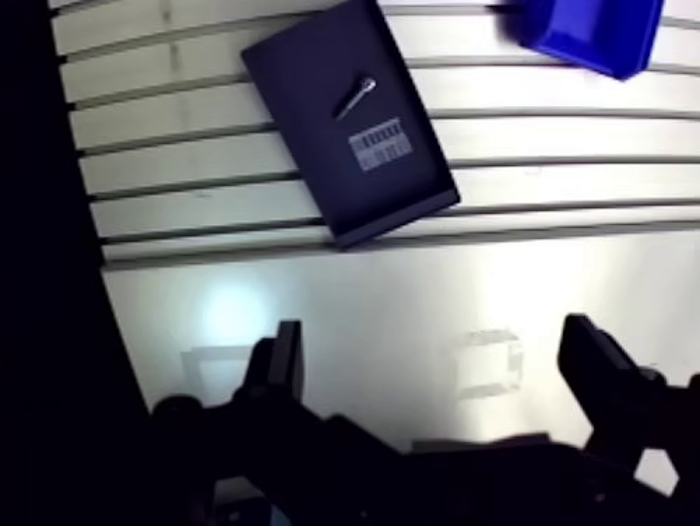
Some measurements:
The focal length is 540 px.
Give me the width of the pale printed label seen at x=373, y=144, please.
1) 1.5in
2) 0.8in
1)
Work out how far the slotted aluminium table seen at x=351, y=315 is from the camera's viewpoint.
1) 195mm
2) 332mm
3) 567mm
3)
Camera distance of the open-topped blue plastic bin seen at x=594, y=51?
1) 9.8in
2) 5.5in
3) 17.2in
3)
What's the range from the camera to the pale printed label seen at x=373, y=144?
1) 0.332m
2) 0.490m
2)
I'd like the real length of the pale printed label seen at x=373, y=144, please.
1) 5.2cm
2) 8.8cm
1)
